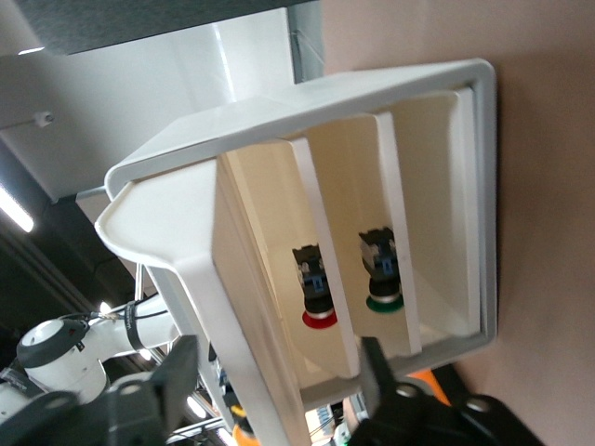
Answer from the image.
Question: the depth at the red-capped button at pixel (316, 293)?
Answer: 33.7cm

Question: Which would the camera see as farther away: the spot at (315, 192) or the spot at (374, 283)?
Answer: the spot at (374, 283)

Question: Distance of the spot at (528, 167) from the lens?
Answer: 27.0cm

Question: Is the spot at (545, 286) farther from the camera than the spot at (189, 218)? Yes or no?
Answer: yes

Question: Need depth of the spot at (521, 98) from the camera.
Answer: 25.9cm

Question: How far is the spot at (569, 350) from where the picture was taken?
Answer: 27.8cm

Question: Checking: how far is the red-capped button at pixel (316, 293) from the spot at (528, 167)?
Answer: 20.2cm

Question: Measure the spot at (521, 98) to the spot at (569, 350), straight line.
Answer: 19.7cm

